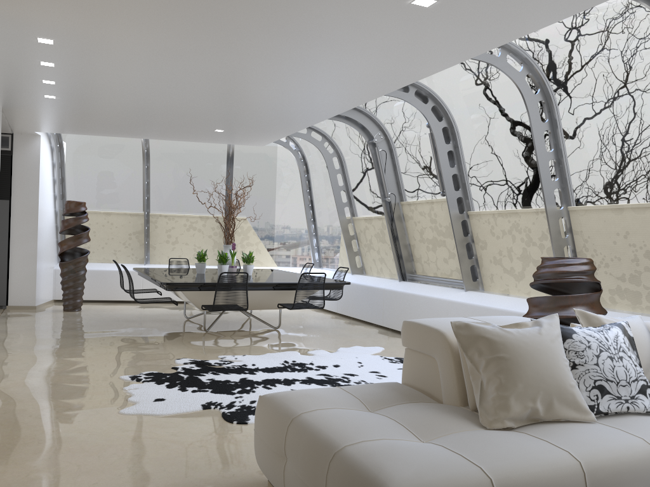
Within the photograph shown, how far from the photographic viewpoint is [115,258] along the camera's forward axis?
11.0 meters

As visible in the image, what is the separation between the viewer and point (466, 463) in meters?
2.14

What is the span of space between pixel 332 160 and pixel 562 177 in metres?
5.00

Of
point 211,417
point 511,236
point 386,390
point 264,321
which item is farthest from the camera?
point 264,321

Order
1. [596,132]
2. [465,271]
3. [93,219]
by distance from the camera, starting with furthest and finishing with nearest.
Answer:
[93,219] > [465,271] > [596,132]

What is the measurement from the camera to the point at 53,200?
10.2 metres

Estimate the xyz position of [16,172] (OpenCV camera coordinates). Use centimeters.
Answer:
(-510, -117, 930)

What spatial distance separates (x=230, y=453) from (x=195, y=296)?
389 cm

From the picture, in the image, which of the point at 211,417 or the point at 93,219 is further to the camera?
the point at 93,219

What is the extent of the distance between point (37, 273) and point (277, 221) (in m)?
4.44

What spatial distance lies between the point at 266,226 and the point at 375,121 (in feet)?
13.1

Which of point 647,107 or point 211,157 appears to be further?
point 211,157

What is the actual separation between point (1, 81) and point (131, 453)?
4641mm

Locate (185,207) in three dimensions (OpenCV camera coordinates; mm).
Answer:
(-2734, -713, 10995)

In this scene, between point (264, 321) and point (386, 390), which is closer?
point (386, 390)

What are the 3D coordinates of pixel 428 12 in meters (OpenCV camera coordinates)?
(0.71, -1.59, 3.86)

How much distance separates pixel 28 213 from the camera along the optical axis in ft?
30.7

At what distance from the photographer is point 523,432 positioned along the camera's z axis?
2.55 meters

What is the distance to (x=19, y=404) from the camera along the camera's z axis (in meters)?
4.24

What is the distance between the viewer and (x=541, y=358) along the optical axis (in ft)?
8.84

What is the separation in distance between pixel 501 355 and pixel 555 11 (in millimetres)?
2457

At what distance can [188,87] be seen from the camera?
6044 mm

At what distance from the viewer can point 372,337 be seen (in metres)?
7.76
